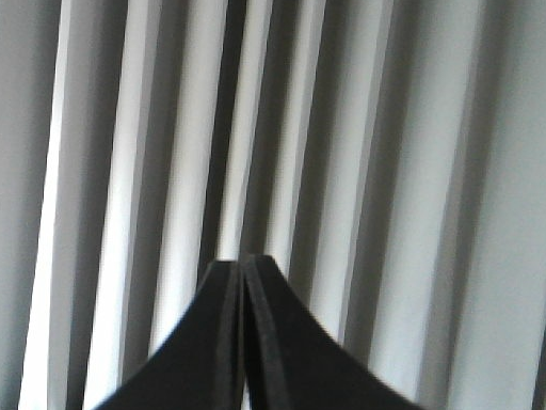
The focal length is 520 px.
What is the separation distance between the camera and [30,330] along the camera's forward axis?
0.787m

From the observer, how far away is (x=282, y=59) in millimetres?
744

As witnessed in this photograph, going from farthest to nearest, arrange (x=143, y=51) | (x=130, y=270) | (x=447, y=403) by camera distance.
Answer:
(x=447, y=403)
(x=130, y=270)
(x=143, y=51)

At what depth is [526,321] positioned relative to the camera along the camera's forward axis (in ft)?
2.682

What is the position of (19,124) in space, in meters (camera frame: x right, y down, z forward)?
(-0.374, -0.119, 0.755)

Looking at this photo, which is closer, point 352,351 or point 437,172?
point 437,172

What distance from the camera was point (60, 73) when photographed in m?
0.720

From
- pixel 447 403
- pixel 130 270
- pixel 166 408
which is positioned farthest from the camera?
pixel 447 403

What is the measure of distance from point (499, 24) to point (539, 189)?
24.3 centimetres

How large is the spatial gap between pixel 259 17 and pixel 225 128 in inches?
6.56

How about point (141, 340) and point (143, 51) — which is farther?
point (141, 340)

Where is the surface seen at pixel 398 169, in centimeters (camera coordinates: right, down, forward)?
(18.5, -5.3, 78.3)

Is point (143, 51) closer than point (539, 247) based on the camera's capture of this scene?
Yes

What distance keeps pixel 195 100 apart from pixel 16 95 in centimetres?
26.3

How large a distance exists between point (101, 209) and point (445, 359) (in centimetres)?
58.2

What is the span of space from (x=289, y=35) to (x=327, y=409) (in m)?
0.721

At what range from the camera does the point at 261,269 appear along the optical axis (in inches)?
4.15

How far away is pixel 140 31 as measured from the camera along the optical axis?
71.5cm

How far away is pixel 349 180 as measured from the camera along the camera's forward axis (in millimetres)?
763

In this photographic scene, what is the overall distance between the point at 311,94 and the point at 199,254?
293 millimetres

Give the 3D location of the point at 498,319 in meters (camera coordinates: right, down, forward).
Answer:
(0.338, 0.170, 0.826)

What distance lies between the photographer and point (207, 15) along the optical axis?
2.381 ft

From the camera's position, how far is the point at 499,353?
83.4 centimetres
